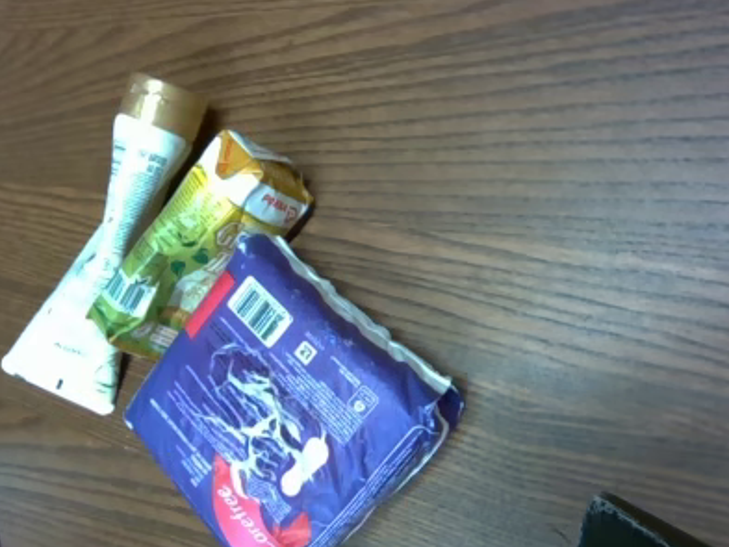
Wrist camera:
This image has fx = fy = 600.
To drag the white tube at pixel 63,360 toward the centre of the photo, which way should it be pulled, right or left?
Right
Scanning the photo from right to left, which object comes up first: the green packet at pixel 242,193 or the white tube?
The green packet
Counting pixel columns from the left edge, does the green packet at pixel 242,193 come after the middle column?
No
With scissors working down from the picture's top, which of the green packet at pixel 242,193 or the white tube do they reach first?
The green packet
